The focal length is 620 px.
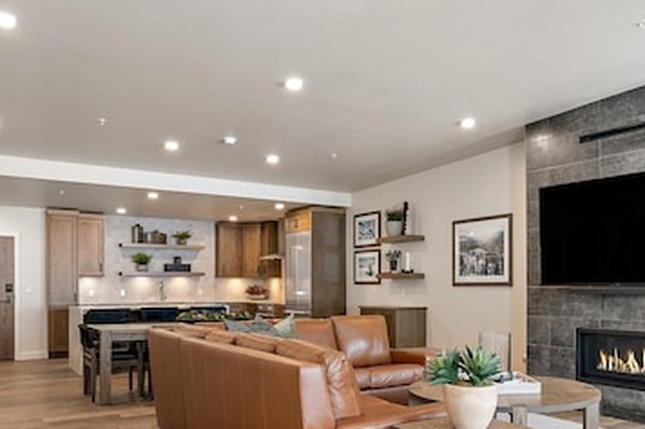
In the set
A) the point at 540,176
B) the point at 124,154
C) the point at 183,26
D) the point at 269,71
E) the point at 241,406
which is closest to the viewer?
the point at 241,406

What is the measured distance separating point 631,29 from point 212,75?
2.96 metres

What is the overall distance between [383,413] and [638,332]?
2.95 m

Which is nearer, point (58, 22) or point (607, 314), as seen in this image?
point (58, 22)

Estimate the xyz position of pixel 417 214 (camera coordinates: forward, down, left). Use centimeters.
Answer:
(831, 1, -131)

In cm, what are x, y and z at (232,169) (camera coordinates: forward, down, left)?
(836, -56, 113)

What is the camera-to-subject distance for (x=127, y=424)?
209 inches

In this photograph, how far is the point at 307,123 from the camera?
20.3 feet

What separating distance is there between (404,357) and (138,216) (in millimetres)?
7304

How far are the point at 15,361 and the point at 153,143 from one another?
5.34 m

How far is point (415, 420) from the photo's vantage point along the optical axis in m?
2.79

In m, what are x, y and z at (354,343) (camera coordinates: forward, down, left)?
(5.50, 1.17, -0.29)

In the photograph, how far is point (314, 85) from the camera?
5.11 m

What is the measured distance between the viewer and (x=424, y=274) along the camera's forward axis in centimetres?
807

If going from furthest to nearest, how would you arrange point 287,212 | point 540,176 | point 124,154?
point 287,212
point 124,154
point 540,176

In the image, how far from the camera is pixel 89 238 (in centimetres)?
1095

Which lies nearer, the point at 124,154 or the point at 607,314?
the point at 607,314

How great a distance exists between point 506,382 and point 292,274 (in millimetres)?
6659

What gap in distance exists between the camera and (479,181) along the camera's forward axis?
7225mm

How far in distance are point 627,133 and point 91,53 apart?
411 cm

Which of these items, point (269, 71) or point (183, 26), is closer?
point (183, 26)

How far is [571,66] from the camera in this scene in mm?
4468

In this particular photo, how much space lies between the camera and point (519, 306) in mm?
6473
